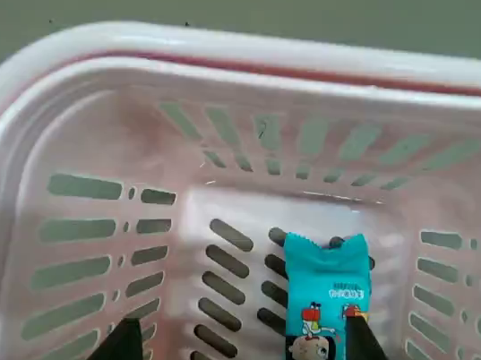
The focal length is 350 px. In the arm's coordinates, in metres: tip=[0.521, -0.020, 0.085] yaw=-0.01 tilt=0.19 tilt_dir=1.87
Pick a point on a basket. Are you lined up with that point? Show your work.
Basket: pixel (246, 61)
Where the gripper would land: (260, 286)
Error right in the image: about 0.009 m (as if seen from straight overhead; perspective puts the point's pixel left of the landing spot)
Error up in the image: about 0.084 m
Image right, in the arm's axes = (cos(yaw), sin(yaw)) = (cos(-0.01), sin(-0.01)) = (1.000, -0.010)
Image up, in the arm's axes = (-sin(yaw), cos(yaw)) = (0.010, 1.000)
Move = error right * image right + error up * image up = 0.009 * (1.000, -0.010) + 0.084 * (0.010, 1.000) = (0.010, 0.084) m
Goal = tip + move = (0.521, -0.020) + (0.010, 0.084) = (0.531, 0.064) m
Length of the move = sqrt(0.010^2 + 0.084^2) = 0.085 m
Lined up (within 0.02 m)? 0.085 >= 0.02, so no
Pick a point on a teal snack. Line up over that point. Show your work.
Teal snack: pixel (326, 330)
Where the gripper would land: (260, 286)
Error right in the image: about 0.040 m
Error up in the image: about -0.019 m
Image right, in the arm's axes = (cos(yaw), sin(yaw)) = (cos(-0.01), sin(-0.01)) = (1.000, -0.010)
Image up, in the arm's axes = (-sin(yaw), cos(yaw)) = (0.010, 1.000)
Move = error right * image right + error up * image up = 0.040 * (1.000, -0.010) + (-0.019) * (0.010, 1.000) = (0.040, -0.019) m
Goal = tip + move = (0.521, -0.020) + (0.040, -0.019) = (0.561, -0.039) m
Length of the move = sqrt(0.040^2 + (-0.019)^2) = 0.044 m
Already lined up (within 0.02 m)? 0.044 >= 0.02, so no
